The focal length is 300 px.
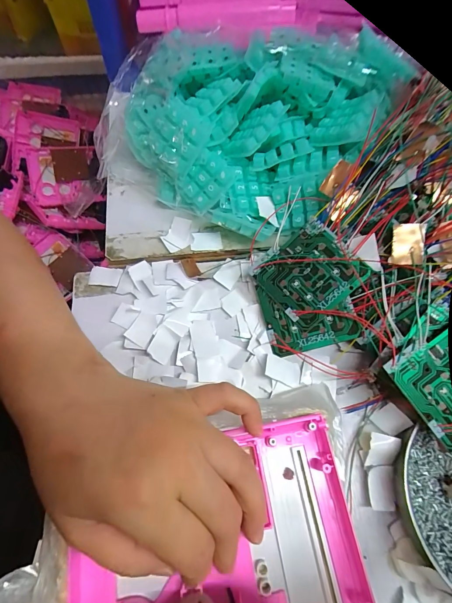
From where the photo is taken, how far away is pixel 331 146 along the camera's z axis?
275 mm

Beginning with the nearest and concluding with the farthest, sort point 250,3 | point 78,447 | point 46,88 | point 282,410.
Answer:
1. point 78,447
2. point 282,410
3. point 250,3
4. point 46,88

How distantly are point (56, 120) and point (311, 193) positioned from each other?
0.73 meters

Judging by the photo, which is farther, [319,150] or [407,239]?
[319,150]

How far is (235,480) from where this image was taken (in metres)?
0.16

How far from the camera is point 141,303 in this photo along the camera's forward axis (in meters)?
0.27

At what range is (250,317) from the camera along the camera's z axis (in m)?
0.27

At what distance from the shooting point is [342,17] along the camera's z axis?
41.4 centimetres

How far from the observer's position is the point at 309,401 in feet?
0.72

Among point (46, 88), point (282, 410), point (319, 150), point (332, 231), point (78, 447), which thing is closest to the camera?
point (78, 447)

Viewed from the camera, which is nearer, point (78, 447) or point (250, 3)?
point (78, 447)

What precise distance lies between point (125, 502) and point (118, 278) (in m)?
0.19

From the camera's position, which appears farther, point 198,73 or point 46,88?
point 46,88

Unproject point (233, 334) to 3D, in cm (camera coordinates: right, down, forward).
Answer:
(0.6, 3.0, 26.8)

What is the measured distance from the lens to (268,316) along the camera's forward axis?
266 millimetres

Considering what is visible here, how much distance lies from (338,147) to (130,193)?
0.684 ft

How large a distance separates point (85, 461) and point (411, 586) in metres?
0.23

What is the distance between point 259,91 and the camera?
284 millimetres

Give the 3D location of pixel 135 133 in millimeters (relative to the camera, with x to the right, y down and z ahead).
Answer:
(-88, -164, 295)

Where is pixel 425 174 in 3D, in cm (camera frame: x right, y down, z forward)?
(14.4, -9.1, 21.8)

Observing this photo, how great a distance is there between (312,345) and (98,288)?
19.9cm

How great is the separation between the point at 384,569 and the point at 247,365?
16.4cm

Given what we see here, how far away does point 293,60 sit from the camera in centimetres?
26.7
